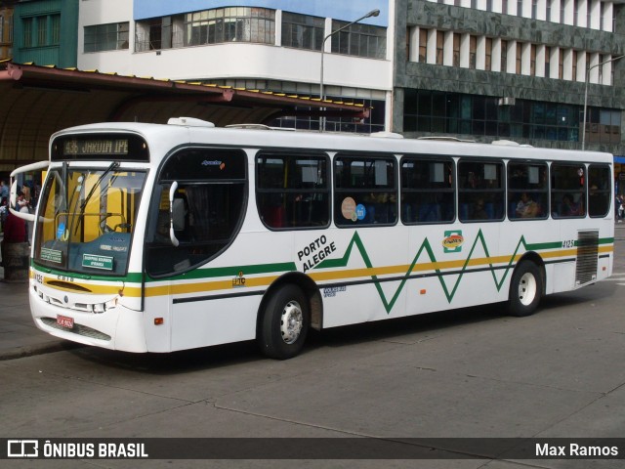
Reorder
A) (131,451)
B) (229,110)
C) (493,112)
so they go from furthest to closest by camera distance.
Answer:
1. (493,112)
2. (229,110)
3. (131,451)

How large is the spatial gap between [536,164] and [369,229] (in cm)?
444

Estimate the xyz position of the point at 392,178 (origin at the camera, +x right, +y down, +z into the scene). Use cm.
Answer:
(110, -78, 1229)

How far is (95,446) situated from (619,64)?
2438 inches

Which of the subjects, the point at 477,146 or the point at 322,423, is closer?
the point at 322,423

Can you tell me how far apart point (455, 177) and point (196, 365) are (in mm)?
5069

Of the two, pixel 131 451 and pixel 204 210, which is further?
pixel 204 210

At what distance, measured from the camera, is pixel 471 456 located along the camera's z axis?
7.00 meters

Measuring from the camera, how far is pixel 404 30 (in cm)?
4978

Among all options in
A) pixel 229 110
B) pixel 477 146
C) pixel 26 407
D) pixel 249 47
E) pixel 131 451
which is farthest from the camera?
pixel 249 47

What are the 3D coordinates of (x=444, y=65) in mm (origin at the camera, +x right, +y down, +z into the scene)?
(7792, -9919, 52156)

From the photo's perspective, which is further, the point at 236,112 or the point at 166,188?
the point at 236,112

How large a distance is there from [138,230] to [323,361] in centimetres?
298

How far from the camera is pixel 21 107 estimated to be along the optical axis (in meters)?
15.4

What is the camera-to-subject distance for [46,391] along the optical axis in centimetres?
919

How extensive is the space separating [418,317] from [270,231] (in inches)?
200

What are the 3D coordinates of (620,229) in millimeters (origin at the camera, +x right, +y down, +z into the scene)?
(17566, -306, 50500)

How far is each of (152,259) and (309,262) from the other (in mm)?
2340

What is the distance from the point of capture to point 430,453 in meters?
7.09

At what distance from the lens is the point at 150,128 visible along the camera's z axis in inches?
378

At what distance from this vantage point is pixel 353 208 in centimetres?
1171

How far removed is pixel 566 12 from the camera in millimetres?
59156

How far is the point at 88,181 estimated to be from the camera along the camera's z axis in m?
10.0
